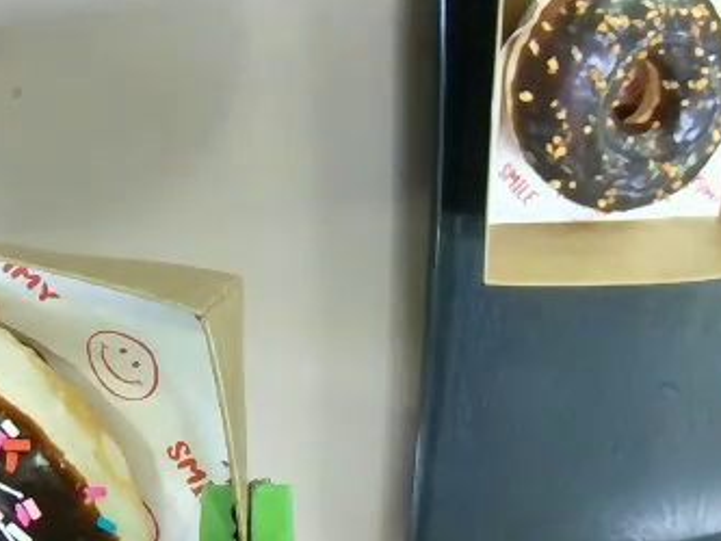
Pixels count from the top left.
The depth at point (405, 22) is 26.7 centimetres.
The distance between the lens and point (258, 267) is 30.4 centimetres.
Point (451, 42) sits 25.7 centimetres from the camera.
Point (538, 323) is farther from the camera than point (57, 522) by 20.7 centimetres.
